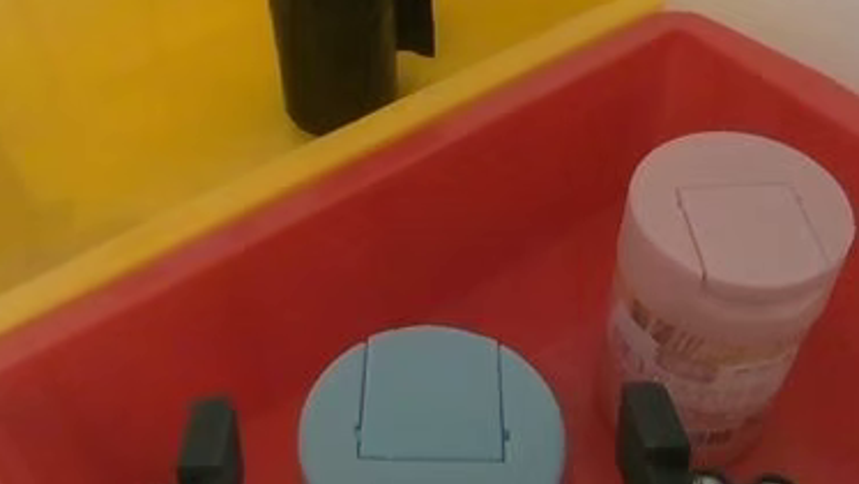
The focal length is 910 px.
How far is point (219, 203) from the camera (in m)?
0.22
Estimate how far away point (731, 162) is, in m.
0.21
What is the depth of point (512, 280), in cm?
28.6
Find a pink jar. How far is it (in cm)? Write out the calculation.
Position in the image: (740, 231)
Edge pixels: (620, 243), (805, 336)
Apparent span = √((805 - 620)² + (336 - 243)²) = 207 px
Actual span ≈ 4.5 cm
Depth = focal length × actual span / apparent span = 910 × 4.5 / 207 = 19.8 cm
